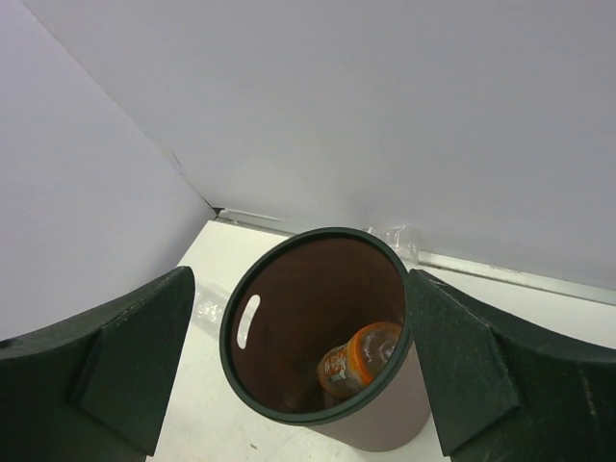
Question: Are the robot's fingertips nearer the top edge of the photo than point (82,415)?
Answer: Yes

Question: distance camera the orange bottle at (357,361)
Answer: 0.362 m

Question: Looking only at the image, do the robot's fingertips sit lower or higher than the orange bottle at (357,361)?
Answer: Higher

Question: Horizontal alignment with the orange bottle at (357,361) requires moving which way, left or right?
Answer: Right

